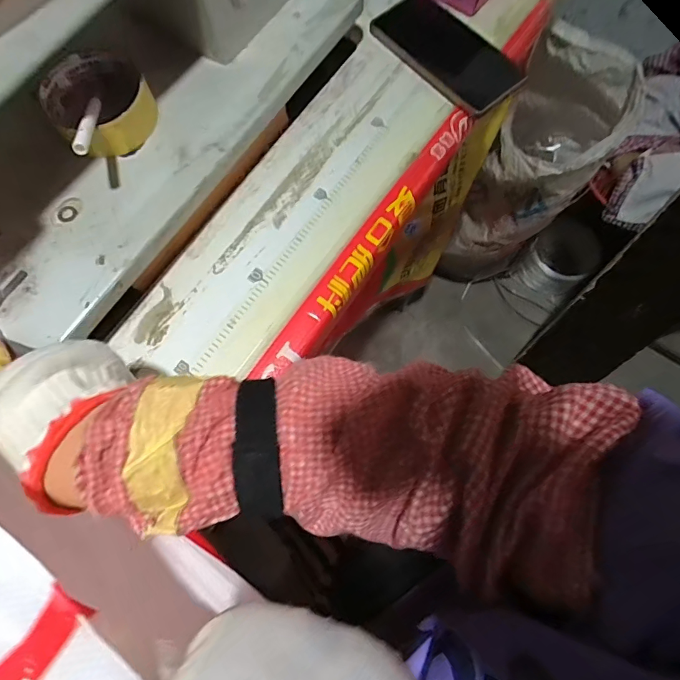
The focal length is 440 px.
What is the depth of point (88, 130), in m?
0.312
